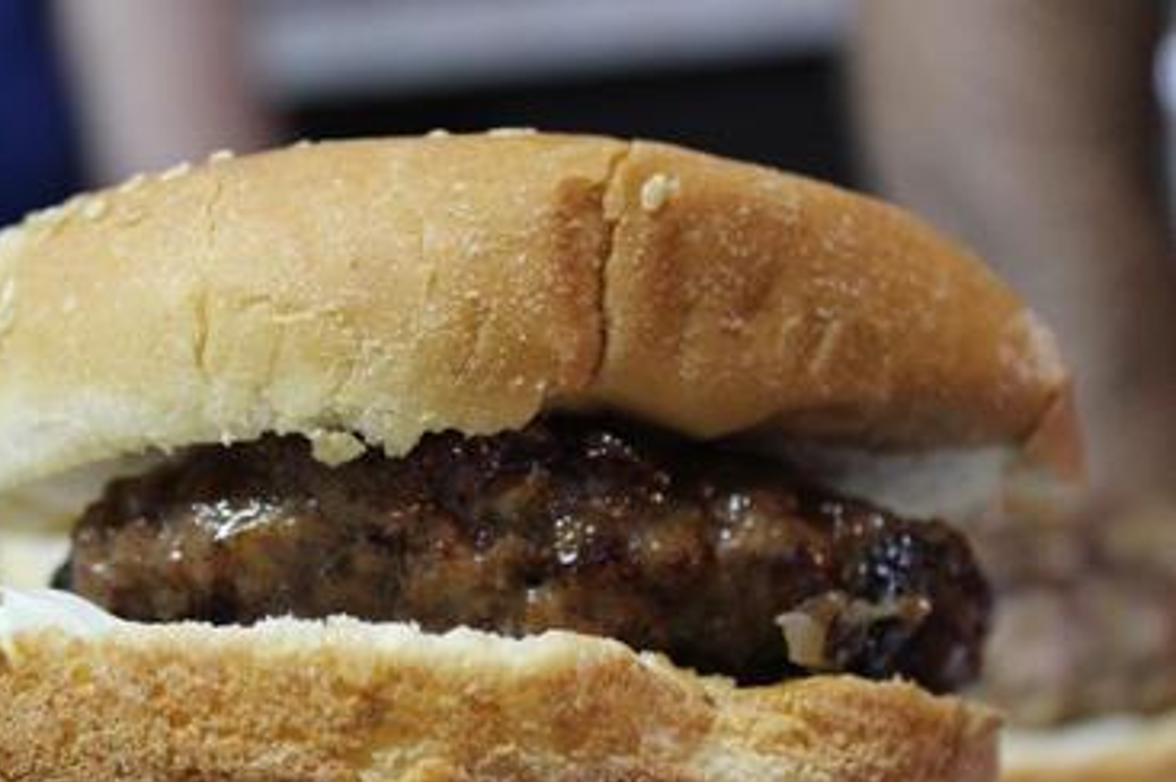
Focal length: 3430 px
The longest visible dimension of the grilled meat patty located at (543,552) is 8.2 centimetres.
